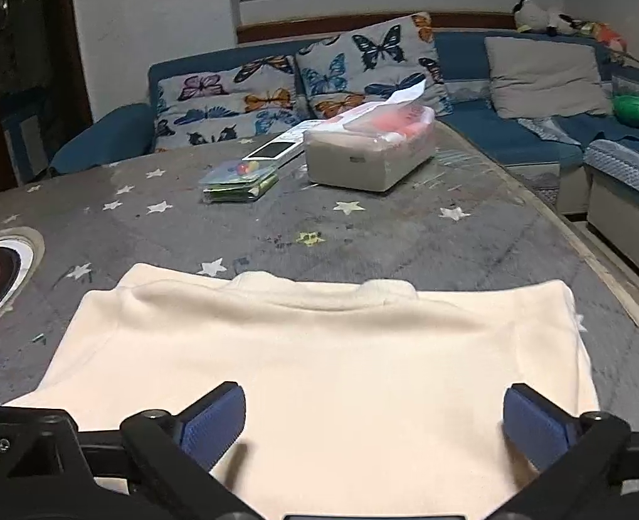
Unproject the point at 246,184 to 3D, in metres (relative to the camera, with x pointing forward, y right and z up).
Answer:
(0.416, -0.067, 0.068)

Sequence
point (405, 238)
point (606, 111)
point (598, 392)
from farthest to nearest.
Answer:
point (606, 111) → point (405, 238) → point (598, 392)

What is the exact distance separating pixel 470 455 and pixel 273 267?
0.657 feet

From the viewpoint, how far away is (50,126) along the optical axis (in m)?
3.26

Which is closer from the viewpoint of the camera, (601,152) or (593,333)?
(593,333)

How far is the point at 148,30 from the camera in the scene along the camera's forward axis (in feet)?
6.28

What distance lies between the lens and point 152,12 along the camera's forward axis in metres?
1.87

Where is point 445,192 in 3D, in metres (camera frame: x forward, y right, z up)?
(0.393, 0.109, 0.060)

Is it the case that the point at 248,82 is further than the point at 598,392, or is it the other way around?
the point at 248,82

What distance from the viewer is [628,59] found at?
6.136 ft

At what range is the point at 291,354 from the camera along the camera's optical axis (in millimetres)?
210

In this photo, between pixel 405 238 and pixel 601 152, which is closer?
pixel 405 238

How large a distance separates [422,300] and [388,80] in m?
1.82

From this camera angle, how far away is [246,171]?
44.6 cm

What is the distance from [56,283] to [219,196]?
6.70 inches

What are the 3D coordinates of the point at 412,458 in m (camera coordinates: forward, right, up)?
(0.145, 0.030, -0.067)

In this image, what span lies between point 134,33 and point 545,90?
1.94m

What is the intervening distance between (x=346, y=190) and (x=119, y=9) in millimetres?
2071

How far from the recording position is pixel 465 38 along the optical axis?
1.92 metres

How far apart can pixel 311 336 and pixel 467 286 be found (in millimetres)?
106

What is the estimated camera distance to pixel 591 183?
146.6 centimetres

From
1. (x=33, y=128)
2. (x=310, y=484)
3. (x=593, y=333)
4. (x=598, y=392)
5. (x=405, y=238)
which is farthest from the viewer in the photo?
(x=33, y=128)

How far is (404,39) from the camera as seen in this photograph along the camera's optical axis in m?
1.83
